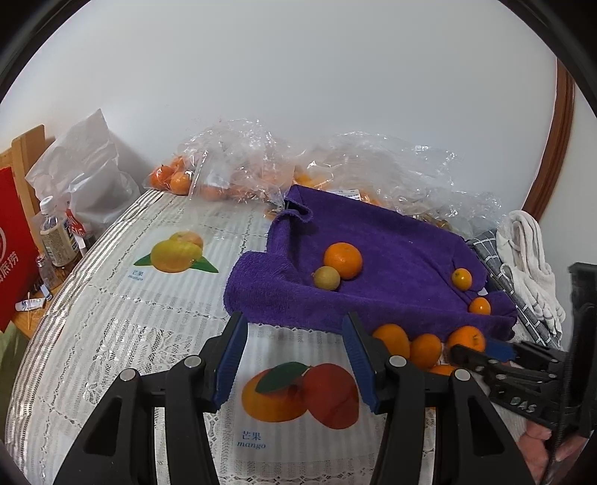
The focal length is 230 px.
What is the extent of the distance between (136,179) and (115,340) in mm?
442

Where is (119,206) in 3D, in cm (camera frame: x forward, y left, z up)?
(34.1, 34.5, 10.2)

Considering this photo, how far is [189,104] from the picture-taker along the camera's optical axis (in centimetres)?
33.0

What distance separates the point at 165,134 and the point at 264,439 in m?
0.508

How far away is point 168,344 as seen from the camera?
14.2cm

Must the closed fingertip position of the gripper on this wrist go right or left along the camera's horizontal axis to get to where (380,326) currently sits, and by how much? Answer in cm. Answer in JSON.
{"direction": "right", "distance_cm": 6.8}

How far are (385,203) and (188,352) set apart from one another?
34.4cm

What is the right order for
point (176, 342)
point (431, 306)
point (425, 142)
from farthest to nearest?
1. point (425, 142)
2. point (431, 306)
3. point (176, 342)

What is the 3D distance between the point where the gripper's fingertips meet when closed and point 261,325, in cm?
5.7

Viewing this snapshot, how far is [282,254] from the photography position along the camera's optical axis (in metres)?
0.193

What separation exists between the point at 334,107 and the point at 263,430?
1.489 ft

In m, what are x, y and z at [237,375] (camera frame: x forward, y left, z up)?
(0.140, 0.040, -0.080)

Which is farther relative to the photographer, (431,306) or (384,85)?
(384,85)

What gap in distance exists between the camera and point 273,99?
13.28 inches

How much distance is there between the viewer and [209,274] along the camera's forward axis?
0.670ft

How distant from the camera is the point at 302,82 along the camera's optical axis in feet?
1.040

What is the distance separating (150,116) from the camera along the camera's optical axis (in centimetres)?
33.3

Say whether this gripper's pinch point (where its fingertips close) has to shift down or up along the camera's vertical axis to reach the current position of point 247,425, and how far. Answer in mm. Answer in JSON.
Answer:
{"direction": "down", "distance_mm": 69}

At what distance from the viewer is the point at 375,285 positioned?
23.8 cm

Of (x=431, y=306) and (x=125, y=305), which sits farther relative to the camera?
(x=431, y=306)

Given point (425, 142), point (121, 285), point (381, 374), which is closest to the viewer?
point (381, 374)

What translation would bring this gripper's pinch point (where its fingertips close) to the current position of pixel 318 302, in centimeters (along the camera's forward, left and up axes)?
(3.7, -1.7, 0.2)

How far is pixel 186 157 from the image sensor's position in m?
0.282

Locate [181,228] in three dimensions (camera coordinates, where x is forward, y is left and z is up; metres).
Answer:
(0.244, 0.134, 0.035)

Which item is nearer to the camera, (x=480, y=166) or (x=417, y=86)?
(x=417, y=86)

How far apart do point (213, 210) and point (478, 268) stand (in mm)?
419

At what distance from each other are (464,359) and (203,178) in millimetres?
367
